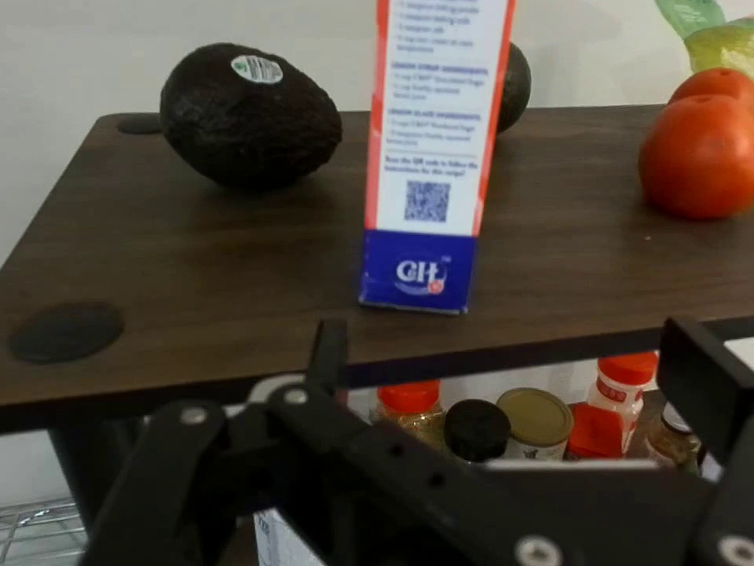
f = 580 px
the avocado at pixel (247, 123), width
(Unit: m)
~0.081 m

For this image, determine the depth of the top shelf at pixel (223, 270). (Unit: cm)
~22.2 cm

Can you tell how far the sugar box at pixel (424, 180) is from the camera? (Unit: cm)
~18.6 cm

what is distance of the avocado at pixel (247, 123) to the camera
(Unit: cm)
~25.7 cm

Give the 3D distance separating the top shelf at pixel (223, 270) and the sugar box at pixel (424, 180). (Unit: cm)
~8.9 cm

